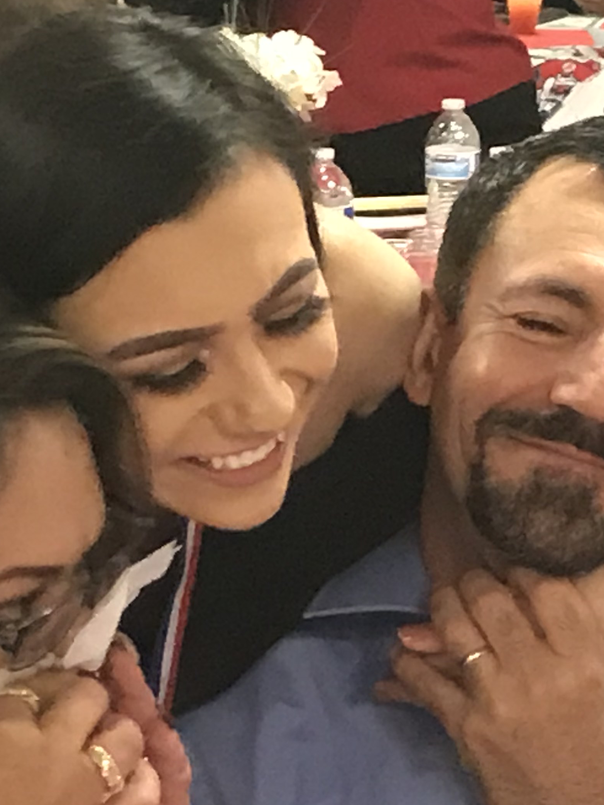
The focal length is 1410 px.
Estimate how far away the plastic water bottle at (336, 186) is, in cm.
235.7
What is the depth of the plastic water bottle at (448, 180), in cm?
238.3
